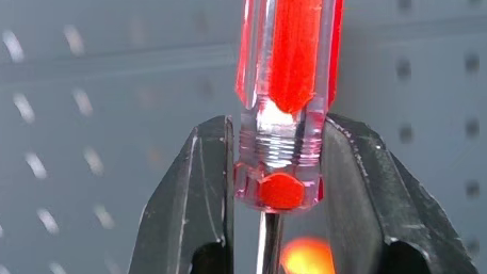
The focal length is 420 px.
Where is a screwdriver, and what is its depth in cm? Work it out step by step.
Location: (287, 71)
Edges: (237, 70), (335, 79)
Size in pixels = √((335 − 237)² + (79 − 70)²) = 98 px
Physical size ≈ 2.4 cm
Depth = focal length × physical size / size in pixels = 420 × 2.4 / 98 = 10.3 cm
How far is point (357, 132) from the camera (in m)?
0.093
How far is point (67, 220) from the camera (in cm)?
16.9
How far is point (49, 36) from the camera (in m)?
0.158
